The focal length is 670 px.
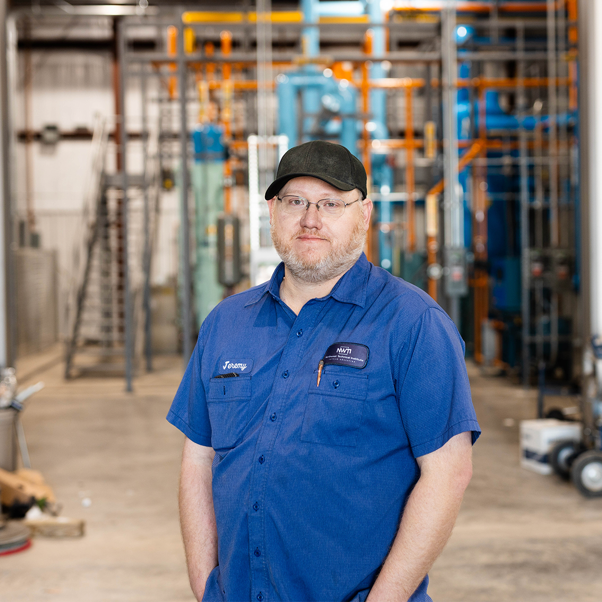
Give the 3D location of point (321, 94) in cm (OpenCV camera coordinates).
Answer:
(26, -264, 859)

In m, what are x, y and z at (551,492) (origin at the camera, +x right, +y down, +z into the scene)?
(1.82, 1.39, 4.89)

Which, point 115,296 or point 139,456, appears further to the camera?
point 115,296

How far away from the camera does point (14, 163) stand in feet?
43.1

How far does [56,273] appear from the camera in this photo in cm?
1513

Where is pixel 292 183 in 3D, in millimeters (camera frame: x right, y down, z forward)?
(-23, -301, 1733)

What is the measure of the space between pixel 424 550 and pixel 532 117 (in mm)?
10520

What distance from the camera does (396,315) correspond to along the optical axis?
1611mm

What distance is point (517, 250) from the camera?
11523 mm

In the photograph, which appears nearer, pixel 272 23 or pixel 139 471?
pixel 139 471

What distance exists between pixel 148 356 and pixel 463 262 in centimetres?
555

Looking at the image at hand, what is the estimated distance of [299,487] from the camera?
1577mm

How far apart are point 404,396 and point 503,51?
39.8 ft

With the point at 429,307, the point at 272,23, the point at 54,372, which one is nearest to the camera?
the point at 429,307

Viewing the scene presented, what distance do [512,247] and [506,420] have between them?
510 centimetres

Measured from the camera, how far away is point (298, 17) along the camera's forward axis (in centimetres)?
1091

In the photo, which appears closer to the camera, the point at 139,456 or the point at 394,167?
the point at 139,456

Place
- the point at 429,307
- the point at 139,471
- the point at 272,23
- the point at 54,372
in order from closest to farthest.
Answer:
the point at 429,307 → the point at 139,471 → the point at 272,23 → the point at 54,372

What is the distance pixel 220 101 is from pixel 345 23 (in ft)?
14.0

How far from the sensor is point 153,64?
1032cm

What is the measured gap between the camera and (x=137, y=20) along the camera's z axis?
8984 mm

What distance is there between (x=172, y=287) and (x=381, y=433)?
11.9m

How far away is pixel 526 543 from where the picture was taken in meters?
3.99
